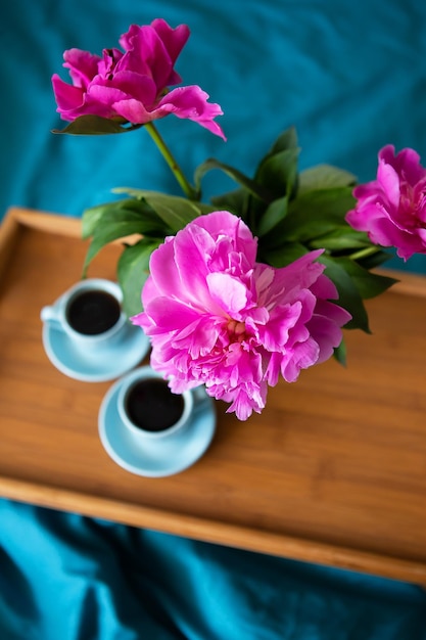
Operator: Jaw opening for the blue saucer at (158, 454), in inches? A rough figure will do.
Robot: 4 inches.
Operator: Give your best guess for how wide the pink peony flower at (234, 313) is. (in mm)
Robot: 135 millimetres.
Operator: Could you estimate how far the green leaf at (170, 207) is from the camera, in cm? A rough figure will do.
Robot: 81 centimetres.
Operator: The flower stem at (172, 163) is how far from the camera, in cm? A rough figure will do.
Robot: 80 centimetres.
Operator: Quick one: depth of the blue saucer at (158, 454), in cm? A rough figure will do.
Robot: 94 centimetres.
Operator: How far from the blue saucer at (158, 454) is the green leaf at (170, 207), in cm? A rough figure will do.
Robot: 26 centimetres.
